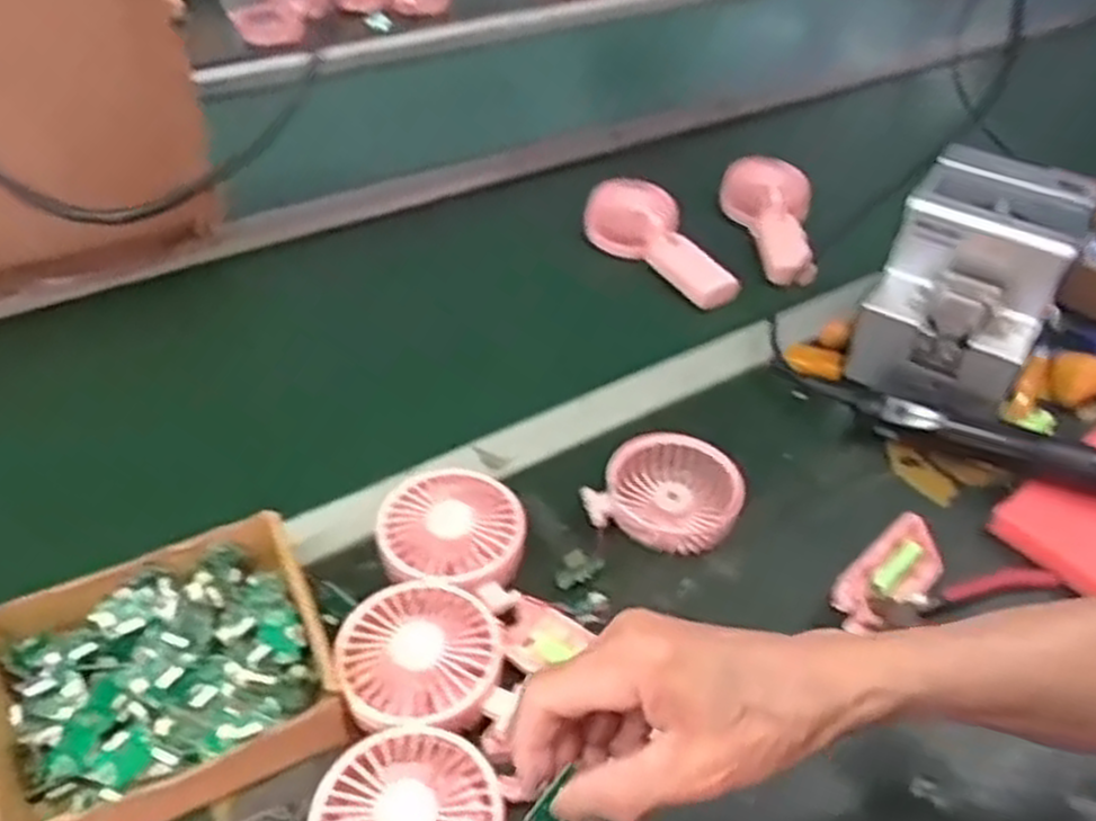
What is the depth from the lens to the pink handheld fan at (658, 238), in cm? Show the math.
Edges: (586, 199), (740, 291)
True size parallel to the image plane ≈ 17.4 cm
Size in pixels = √((740 − 586)² + (291 − 199)²) = 179 px
Focal length ≈ 890 px
Distance from the camera = focal length × true size / size in pixels = 890 × 17.4 / 179 = 86.5 cm
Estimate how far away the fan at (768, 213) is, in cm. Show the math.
Edges: (769, 156), (769, 283)
True size parallel to the image plane ≈ 12.9 cm
Size in pixels = 283 − 156 = 127 px
Distance from the camera = focal length × true size / size in pixels = 890 × 12.9 / 127 = 90.4 cm
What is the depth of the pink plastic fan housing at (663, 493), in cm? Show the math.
Edges: (580, 491), (746, 491)
True size parallel to the image plane ≈ 11.7 cm
Size in pixels = 746 − 580 = 166 px
Distance from the camera = focal length × true size / size in pixels = 890 × 11.7 / 166 = 62.7 cm
